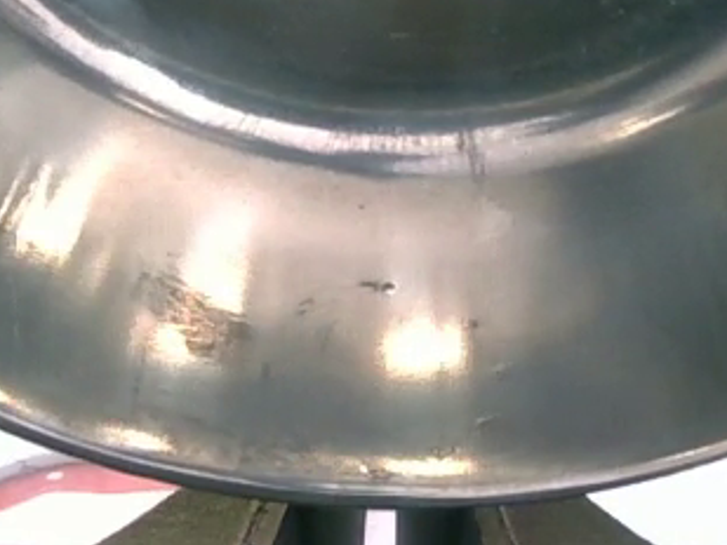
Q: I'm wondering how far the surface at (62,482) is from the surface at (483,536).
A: My estimate is 36cm.
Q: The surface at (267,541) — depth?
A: 8cm, roughly.
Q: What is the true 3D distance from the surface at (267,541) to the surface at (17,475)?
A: Roughly 37cm in a straight line.
